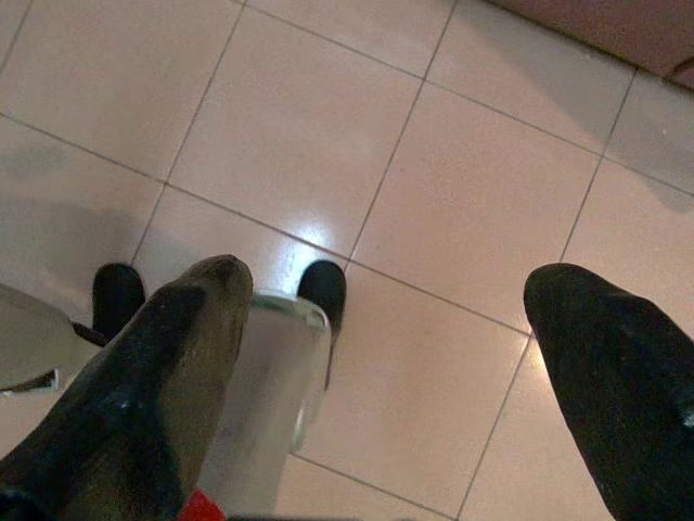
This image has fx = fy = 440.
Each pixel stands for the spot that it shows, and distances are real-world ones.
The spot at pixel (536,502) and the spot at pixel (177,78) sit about 807 millimeters from each other.
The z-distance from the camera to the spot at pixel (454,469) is 626 millimeters.
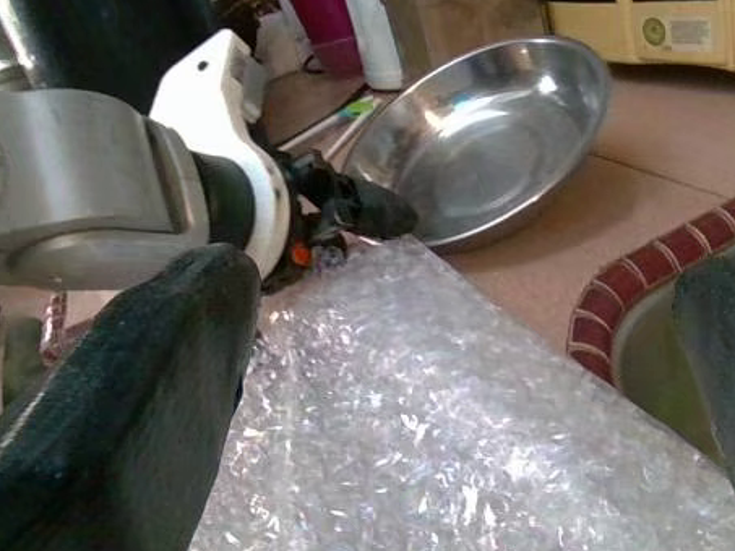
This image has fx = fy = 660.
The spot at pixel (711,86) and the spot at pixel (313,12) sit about 458 millimeters from each other.
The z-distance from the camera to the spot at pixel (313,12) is 727 millimeters.
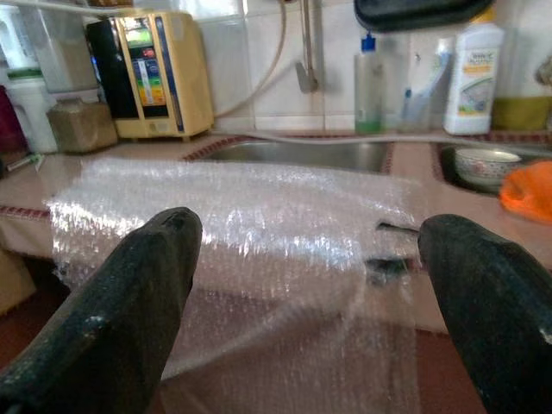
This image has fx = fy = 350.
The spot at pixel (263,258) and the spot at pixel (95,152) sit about 673 millimeters from each other.
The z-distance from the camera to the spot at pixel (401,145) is 668 millimeters.
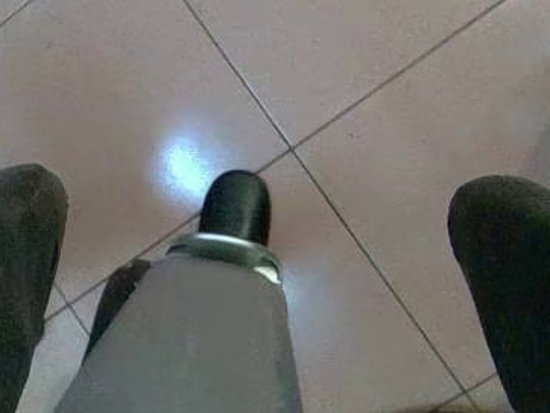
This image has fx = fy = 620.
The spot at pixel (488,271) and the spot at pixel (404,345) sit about 557 millimeters from each other.
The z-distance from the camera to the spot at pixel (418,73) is 605 millimeters.
